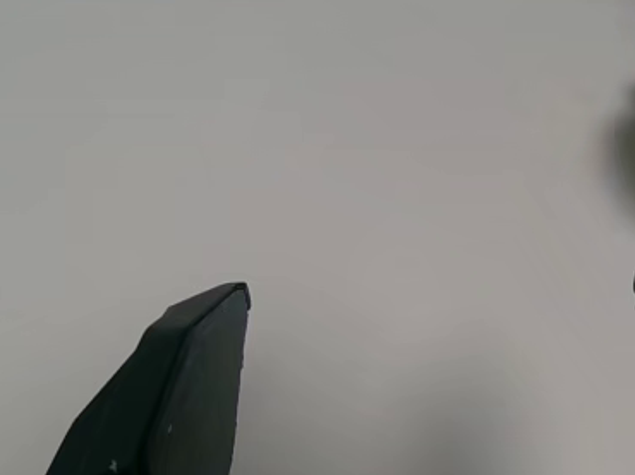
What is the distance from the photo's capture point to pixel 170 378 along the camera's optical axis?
0.09 metres

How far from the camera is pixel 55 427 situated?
191mm

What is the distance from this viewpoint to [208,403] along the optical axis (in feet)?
0.33

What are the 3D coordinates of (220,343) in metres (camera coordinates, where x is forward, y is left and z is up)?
(0.110, 0.015, -0.017)

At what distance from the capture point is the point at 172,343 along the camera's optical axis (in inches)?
3.82

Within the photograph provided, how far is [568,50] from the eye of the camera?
29.2 centimetres

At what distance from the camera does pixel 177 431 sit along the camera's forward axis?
88 millimetres

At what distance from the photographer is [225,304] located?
11.4 cm

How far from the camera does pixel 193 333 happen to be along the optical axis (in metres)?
0.10

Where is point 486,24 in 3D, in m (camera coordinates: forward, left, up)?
(0.300, -0.076, 0.095)

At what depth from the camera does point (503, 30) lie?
299 millimetres

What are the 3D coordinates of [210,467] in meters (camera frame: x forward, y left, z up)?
(0.099, 0.015, -0.034)
